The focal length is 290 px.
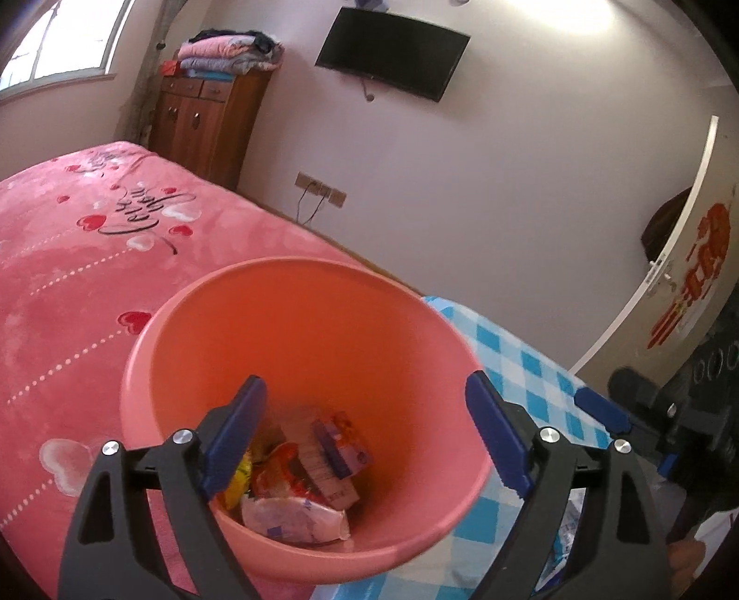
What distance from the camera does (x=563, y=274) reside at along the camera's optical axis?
1.293 meters

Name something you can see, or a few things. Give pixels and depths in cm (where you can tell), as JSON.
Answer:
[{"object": "pink bedspread", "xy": [67, 276]}, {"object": "pink bucket", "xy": [286, 322], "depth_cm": 23.7}, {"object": "yellow wrapper", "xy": [237, 481]}, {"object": "clear plastic bottle", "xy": [295, 521]}]

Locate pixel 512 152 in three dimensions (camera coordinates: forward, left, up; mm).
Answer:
(1137, -703, 721)

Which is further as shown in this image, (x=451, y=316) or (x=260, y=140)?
(x=260, y=140)

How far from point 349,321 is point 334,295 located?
0.027 m

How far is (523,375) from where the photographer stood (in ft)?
1.499

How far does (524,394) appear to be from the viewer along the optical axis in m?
0.417

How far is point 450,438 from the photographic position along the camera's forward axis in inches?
7.37

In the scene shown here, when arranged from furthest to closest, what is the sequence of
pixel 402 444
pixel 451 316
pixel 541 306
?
pixel 541 306 > pixel 451 316 > pixel 402 444

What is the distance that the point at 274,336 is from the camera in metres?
0.235

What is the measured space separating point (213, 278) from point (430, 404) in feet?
0.631

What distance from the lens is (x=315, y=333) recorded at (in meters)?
0.253

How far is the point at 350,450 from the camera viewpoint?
266 mm

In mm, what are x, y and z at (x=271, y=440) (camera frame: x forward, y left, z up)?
(253, 99, -142)

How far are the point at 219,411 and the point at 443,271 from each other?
1.563m

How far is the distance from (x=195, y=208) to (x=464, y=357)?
0.735m

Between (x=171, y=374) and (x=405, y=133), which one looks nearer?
(x=171, y=374)

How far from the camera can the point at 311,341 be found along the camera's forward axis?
255 millimetres
